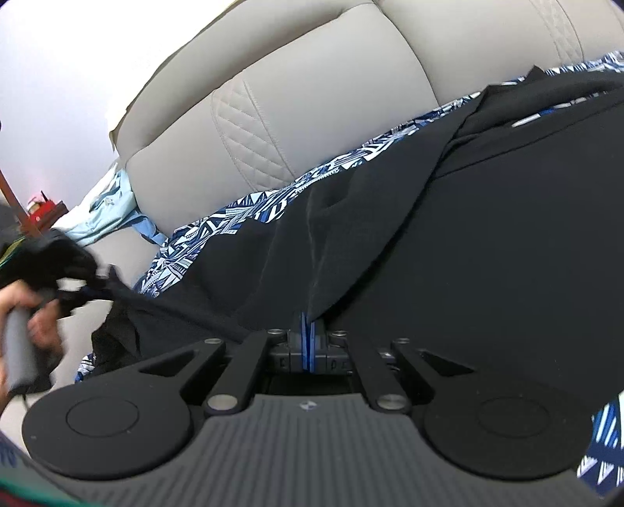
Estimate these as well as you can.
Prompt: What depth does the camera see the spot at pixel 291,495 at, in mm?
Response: 32 millimeters

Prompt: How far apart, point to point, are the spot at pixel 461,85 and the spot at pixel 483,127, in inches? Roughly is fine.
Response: 12 inches

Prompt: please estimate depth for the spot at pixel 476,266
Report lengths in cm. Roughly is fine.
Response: 14 centimeters

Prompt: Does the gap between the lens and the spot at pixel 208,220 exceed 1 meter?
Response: no

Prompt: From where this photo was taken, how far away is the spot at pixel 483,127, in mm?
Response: 203 millimeters

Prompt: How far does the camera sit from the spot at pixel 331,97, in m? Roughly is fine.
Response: 0.45 meters

